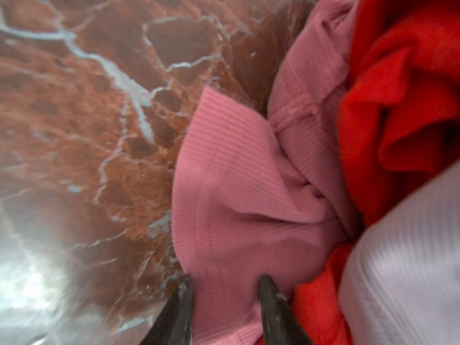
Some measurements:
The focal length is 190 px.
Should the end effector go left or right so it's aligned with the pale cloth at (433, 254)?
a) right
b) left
a
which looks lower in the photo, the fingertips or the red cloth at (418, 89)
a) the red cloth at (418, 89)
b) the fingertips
b
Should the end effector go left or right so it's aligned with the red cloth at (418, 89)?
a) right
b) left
a
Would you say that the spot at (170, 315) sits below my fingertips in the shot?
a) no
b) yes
b
